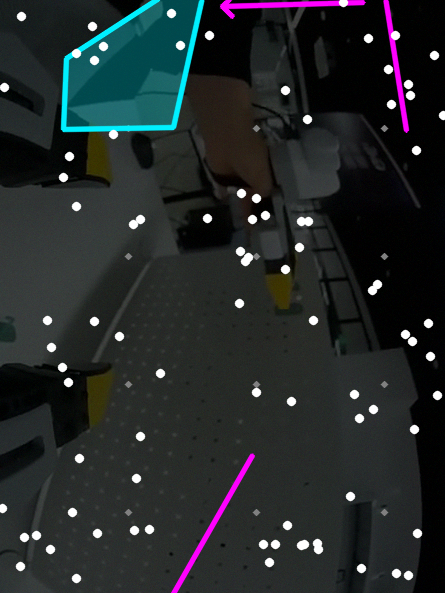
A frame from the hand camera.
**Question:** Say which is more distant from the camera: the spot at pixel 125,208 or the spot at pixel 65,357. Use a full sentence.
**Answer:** Between the spot at pixel 125,208 and the spot at pixel 65,357, the object deeper in the scene is the spot at pixel 125,208.

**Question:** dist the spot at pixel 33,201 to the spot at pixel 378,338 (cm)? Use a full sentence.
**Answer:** The spot at pixel 33,201 and the spot at pixel 378,338 are 414.5 cm apart.

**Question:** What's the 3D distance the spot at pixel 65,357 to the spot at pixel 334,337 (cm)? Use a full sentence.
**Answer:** A string stretched from the spot at pixel 65,357 to the spot at pixel 334,337 would measure 410.3 cm.

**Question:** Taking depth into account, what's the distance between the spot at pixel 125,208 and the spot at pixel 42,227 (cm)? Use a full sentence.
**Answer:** The spot at pixel 125,208 and the spot at pixel 42,227 are 23.2 cm apart.

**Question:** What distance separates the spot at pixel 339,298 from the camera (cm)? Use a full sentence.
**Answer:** In camera coordinates, the spot at pixel 339,298 has a depth of 434.6 cm.

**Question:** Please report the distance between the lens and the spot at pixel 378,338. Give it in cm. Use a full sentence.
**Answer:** The distance from the camera to the spot at pixel 378,338 comes out to 335.1 cm.

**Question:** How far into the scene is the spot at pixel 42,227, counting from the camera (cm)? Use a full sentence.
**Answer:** From where the picture was taken, the spot at pixel 42,227 is about 28.1 cm away.

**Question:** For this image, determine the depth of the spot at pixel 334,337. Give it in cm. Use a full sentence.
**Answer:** The depth of the spot at pixel 334,337 is 382.5 cm.

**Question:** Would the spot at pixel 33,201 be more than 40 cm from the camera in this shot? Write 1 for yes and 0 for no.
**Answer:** 0

